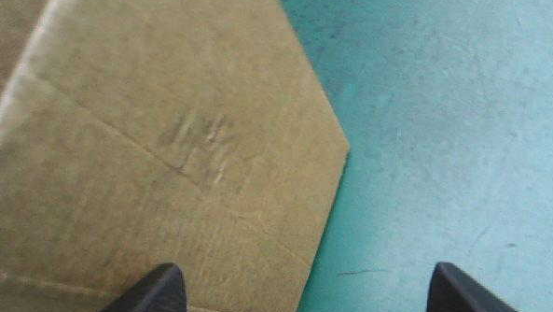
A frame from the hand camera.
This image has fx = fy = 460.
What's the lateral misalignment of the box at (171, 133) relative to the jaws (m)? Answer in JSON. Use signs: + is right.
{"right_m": -0.033}
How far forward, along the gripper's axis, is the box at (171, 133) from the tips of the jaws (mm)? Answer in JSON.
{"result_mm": 9}
